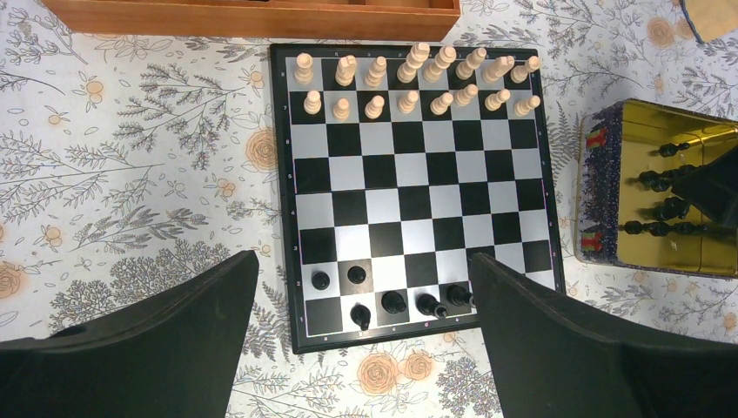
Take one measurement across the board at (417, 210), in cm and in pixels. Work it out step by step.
Real span ≈ 28.1 cm
Edge pixels: (403, 46), (429, 334)
Span in the image = √((429 - 403)² + (334 - 46)²) = 289 px
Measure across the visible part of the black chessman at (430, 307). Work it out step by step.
Real span ≈ 2.8 cm
Edge pixels: (419, 298), (443, 317)
Span in the image = √((443 - 419)² + (317 - 298)²) = 31 px
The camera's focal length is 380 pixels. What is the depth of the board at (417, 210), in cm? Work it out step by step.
Distance = focal length · real span / span in the image = 380 · 28.1 / 289 = 36.9 cm
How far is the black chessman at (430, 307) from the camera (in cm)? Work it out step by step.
Distance = focal length · real span / span in the image = 380 · 2.8 / 31 = 34.3 cm
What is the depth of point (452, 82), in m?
0.378
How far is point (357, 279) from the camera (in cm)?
34.0
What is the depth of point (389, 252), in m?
0.351
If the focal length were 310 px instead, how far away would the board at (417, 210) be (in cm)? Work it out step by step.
Distance = focal length · real span / span in the image = 310 · 28.1 / 289 = 30.1 cm
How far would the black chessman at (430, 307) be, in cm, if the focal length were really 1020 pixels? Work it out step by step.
Distance = focal length · real span / span in the image = 1020 · 2.8 / 31 = 92.1 cm
